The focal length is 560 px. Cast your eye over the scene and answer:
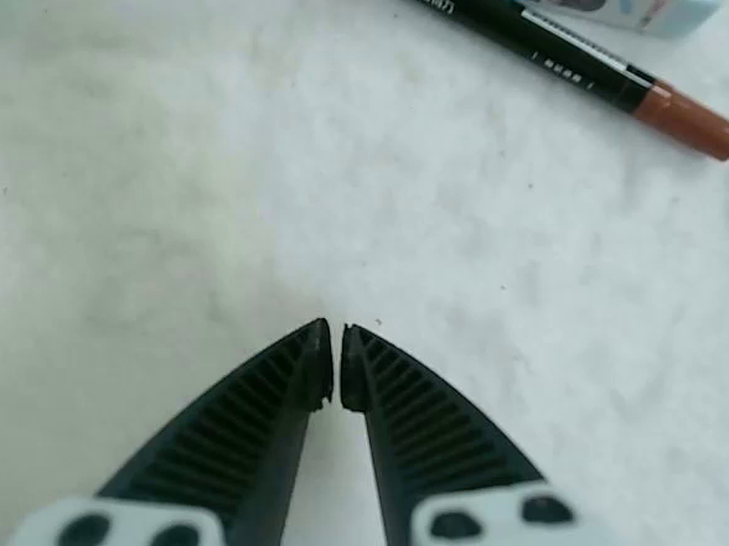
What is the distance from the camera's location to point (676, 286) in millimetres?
160

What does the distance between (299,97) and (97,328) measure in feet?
0.295

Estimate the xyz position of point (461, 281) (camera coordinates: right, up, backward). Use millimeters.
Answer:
(28, -3, -161)

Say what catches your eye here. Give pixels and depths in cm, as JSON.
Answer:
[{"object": "black pen", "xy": [541, 48], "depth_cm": 16.6}]

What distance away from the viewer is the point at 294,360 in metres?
0.125

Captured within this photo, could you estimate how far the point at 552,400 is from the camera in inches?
6.16

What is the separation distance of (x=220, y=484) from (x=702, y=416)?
0.134m

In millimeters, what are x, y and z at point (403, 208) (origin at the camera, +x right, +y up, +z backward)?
(12, 19, -165)

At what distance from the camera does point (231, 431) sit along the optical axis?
0.332 feet

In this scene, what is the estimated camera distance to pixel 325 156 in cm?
16.8

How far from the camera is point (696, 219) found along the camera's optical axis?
0.162m

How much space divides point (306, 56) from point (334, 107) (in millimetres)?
19

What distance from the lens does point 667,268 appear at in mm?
161

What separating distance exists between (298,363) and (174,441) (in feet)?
0.104

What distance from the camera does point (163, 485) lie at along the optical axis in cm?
8.8
